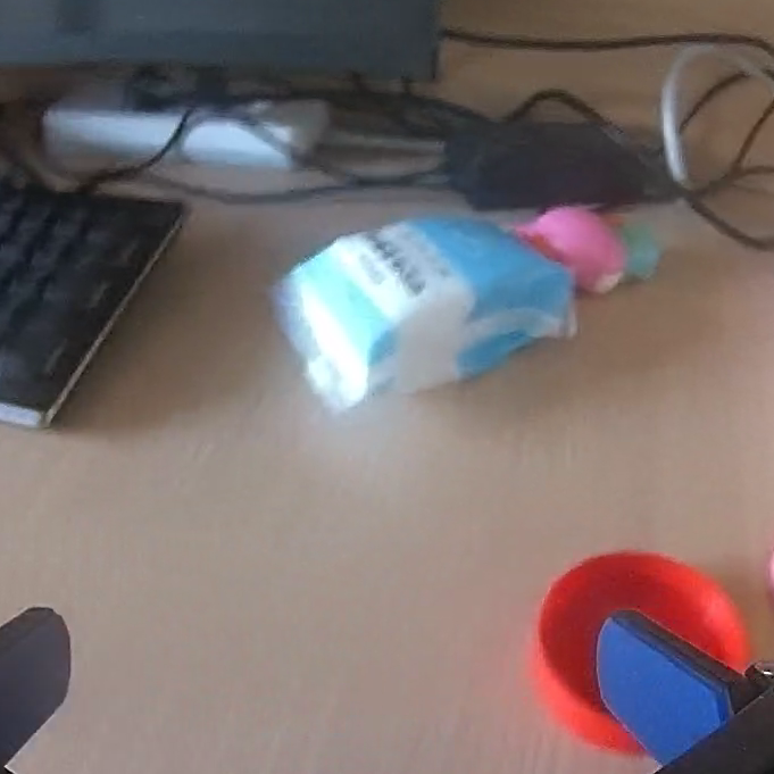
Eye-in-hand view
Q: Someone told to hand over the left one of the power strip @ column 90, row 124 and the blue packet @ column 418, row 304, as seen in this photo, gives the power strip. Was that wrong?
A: No
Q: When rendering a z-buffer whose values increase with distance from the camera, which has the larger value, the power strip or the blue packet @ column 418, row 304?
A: The power strip
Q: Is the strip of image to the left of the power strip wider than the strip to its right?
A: No
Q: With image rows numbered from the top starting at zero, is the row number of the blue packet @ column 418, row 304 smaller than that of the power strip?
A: No
